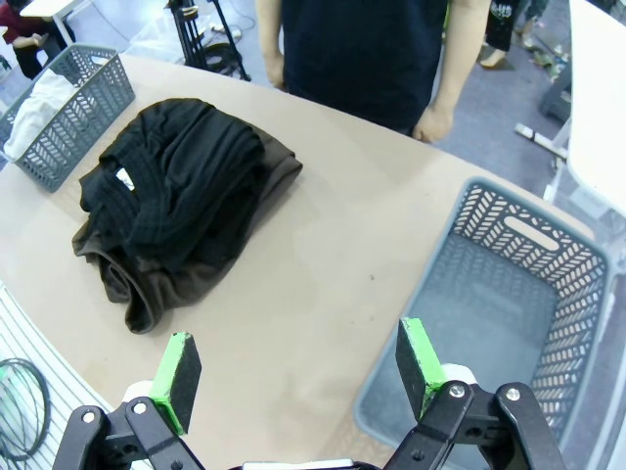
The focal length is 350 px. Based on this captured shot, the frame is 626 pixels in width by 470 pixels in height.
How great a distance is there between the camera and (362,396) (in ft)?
0.971

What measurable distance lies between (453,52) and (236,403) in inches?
26.31

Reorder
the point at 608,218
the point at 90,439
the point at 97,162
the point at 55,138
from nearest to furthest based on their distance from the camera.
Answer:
the point at 90,439 → the point at 55,138 → the point at 97,162 → the point at 608,218

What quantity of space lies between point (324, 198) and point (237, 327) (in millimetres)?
224

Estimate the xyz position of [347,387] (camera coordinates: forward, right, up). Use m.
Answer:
(0.414, 0.044, -0.178)

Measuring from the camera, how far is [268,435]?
39.2cm

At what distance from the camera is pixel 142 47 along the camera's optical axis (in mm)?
1995

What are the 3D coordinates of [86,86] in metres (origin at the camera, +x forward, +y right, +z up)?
(0.523, -0.419, 0.290)

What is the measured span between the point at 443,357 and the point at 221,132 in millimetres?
399

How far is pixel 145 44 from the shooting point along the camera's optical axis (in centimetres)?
201.1

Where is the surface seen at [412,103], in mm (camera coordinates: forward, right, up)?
(665, 202, 282)

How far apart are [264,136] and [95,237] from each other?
29.6cm

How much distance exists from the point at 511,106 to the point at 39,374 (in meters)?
2.402

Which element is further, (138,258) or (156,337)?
(156,337)

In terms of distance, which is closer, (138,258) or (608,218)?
(138,258)

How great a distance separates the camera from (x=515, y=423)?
7.6cm

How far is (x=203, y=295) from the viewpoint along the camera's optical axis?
47.0cm

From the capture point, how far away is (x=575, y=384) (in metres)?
0.285

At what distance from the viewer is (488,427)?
3.35 inches

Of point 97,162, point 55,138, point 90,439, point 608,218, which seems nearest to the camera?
point 90,439

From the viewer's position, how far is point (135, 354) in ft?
1.443

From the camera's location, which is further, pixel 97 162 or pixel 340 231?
pixel 97 162

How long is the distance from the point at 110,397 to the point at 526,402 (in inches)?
20.08
